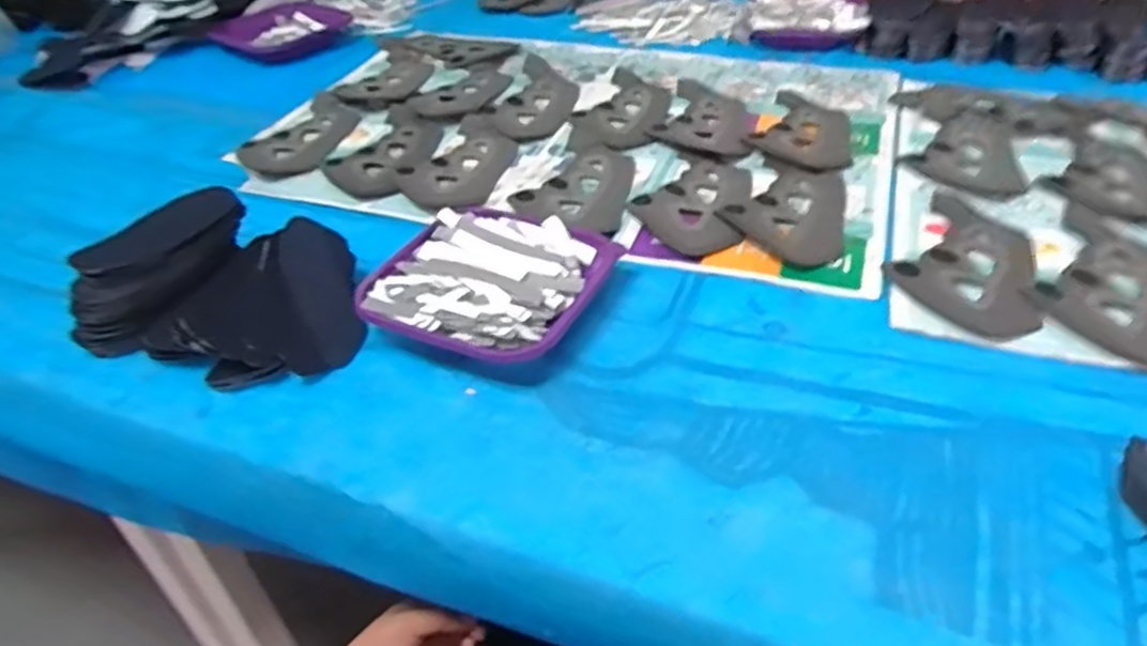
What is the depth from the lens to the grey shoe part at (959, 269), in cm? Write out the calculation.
Edge pixels: (891, 261), (1028, 334)
Real size parallel to the image plane ≈ 13.9 cm
Size in pixels = √((1028 - 891)² + (334 - 261)²) = 155 px
Focal length ≈ 750 px
Distance = focal length × real size / size in pixels = 750 × 13.9 / 155 = 67.3 cm
